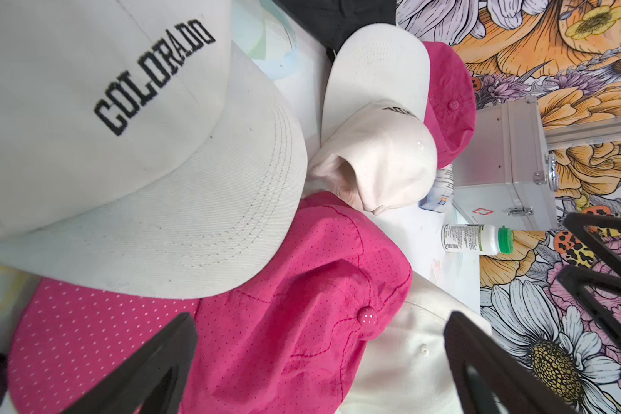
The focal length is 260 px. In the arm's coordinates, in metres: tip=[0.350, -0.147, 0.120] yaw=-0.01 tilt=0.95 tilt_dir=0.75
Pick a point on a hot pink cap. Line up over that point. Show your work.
Hot pink cap: pixel (283, 331)
Going straight down, the gripper lands at: (221, 284)
Error right in the picture ≈ 0.037 m
Error up in the picture ≈ -0.033 m
Picture right, in the arm's axes = (cos(yaw), sin(yaw)) = (cos(-0.01), sin(-0.01)) = (1.000, -0.010)
Picture up, in the arm's axes = (-sin(yaw), cos(yaw)) = (0.010, 1.000)
Move = error right * picture right + error up * picture up = 0.037 * (1.000, -0.010) + (-0.033) * (0.010, 1.000) = (0.037, -0.033) m
Target = tip + move = (0.350, -0.147) + (0.037, -0.033) = (0.387, -0.180) m
Length of the move = sqrt(0.037^2 + (-0.033)^2) = 0.050 m
Already lined up (within 0.02 m)? 0.050 >= 0.02, so no
